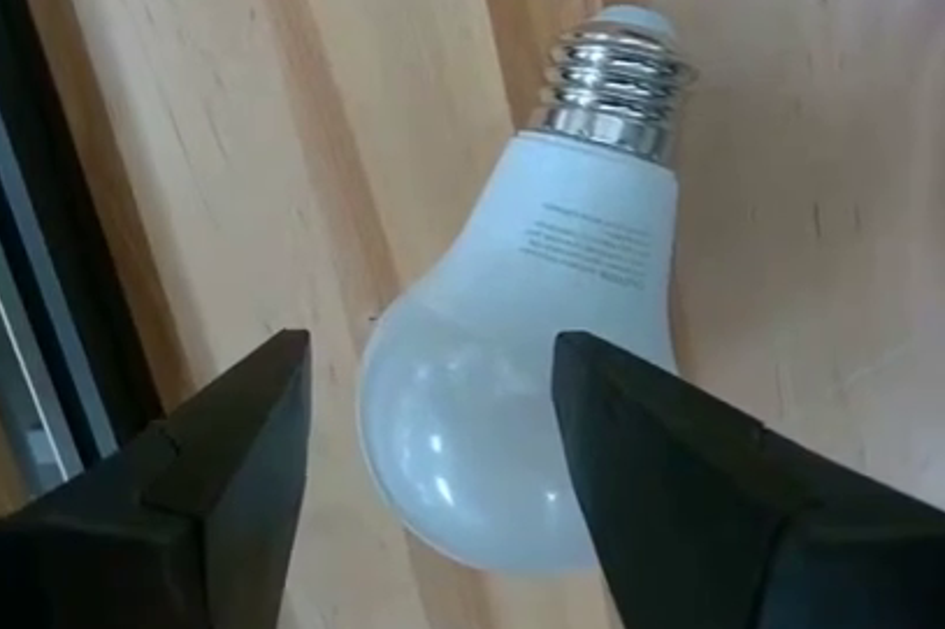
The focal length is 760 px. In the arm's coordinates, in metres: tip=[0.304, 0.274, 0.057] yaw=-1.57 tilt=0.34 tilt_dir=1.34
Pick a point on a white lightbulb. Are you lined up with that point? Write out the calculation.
White lightbulb: pixel (509, 353)
Going straight down, the gripper lands at: (452, 337)
Error right in the image ≈ 0.009 m
Error up in the image ≈ -0.002 m
Image right, in the arm's axes = (cos(yaw), sin(yaw)) = (cos(-1.57), sin(-1.57)) = (0.001, -1.000)
Image up, in the arm's axes = (-sin(yaw), cos(yaw)) = (1.000, 0.001)
Move = error right × image right + error up × image up = 0.009 × (0.001, -1.000) + (-0.002) × (1.000, 0.001) = (-0.002, -0.009) m
Goal = tip + move = (0.304, 0.274) + (-0.002, -0.009) = (0.302, 0.265) m
Distance to move = √((-0.002)² + (-0.009)²) = 0.009 m
Lined up (within 0.02 m)? 0.009 < 0.02, so yes
